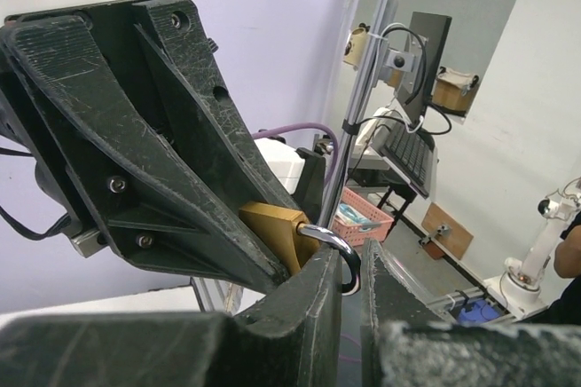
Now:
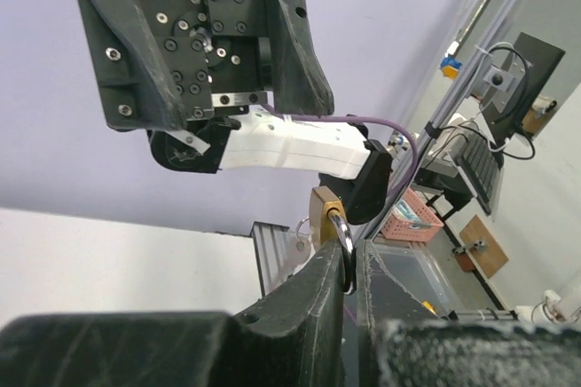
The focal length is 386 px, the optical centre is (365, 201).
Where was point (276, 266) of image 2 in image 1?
[221, 304]
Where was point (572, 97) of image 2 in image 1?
[490, 68]
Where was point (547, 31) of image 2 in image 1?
[451, 12]
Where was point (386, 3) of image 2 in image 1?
[266, 9]
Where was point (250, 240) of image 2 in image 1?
[190, 289]
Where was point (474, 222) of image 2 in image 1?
[432, 209]
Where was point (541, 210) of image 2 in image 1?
[490, 182]
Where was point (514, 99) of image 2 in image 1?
[419, 77]
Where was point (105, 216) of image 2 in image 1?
[10, 308]
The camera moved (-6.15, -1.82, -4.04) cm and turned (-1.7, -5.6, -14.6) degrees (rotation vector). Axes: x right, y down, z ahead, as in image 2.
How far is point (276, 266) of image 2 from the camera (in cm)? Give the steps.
Same point in image 1: (221, 304)
Lens distortion: small
Corrected for the turn = (221, 304) rotated by (1.7, 5.6, 14.6) degrees = (244, 255)
Disparity in x = 244 - 276 = -32 px
Pixels from centre = 244 - 365 = -121 px
Depth = (focal length · move right - pixels from centre · move ahead) / disparity = (386 · (-6.15) - (-121) · (-4.04)) / (-32) = (-2373.9 - 488.84) / (-32) = -2862.74 / (-32) = 89.5 cm
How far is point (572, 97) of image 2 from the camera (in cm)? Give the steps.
Same point in image 1: (490, 68)
Lens distortion: small
Corrected for the turn = (490, 68) rotated by (1.7, 5.6, 14.6) degrees = (567, 92)
Disparity in x = 567 - 572 = -5 px, too small to triangulate
Depth by eye ≈ 248.3 cm
